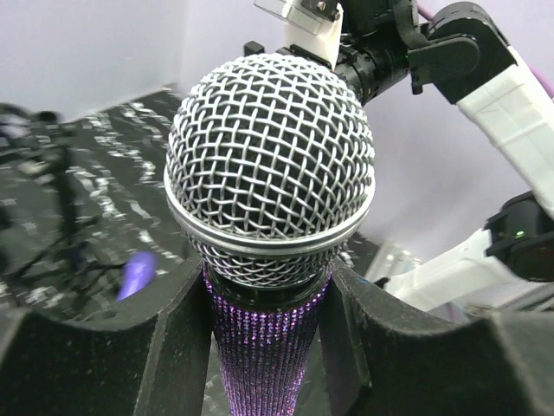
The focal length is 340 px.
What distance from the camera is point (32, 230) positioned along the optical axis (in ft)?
1.92

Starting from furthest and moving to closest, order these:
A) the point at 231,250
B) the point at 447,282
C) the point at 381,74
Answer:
the point at 447,282 > the point at 381,74 > the point at 231,250

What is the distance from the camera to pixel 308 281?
0.10m

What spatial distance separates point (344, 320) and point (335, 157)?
0.144ft

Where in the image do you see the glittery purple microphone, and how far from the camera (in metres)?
(270, 173), 0.067 metres

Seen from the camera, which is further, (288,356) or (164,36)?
(164,36)

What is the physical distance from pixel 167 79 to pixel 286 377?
0.99 meters

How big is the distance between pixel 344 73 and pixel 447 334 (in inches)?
11.73

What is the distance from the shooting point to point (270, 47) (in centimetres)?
76.4

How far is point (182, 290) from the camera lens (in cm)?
9.2

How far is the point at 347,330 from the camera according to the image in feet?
0.28

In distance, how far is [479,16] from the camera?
0.28 metres

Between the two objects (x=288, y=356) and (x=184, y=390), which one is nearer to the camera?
(x=184, y=390)

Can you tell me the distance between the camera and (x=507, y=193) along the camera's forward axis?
643 mm

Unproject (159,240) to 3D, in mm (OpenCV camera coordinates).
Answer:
(-215, 57, 658)

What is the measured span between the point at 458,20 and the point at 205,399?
562 mm

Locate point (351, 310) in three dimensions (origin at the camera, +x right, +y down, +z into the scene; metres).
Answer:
(0.020, 0.025, 0.084)

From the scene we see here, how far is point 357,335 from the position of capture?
77 millimetres
